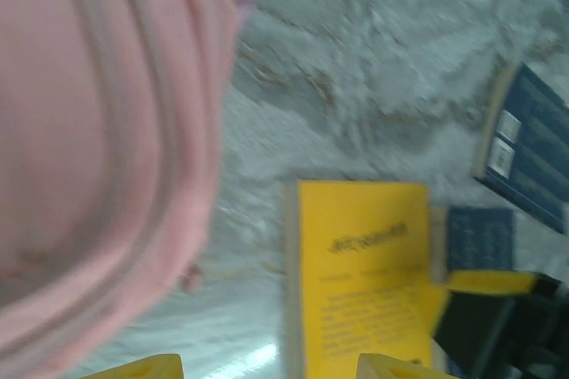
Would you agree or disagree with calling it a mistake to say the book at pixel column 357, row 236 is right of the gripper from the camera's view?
disagree

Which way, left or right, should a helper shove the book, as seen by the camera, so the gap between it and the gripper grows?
right

